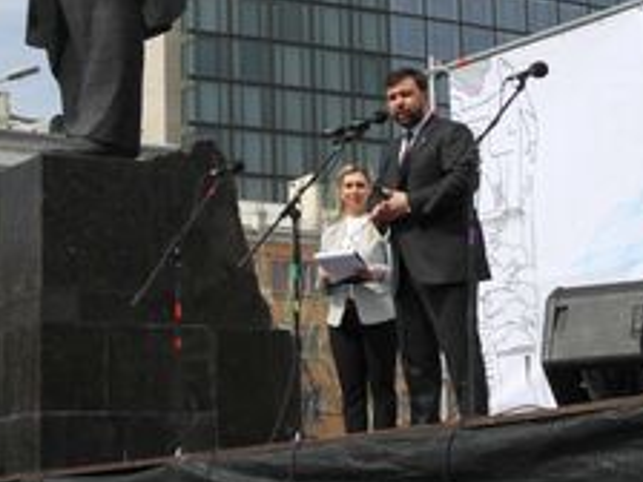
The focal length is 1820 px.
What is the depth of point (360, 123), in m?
7.895
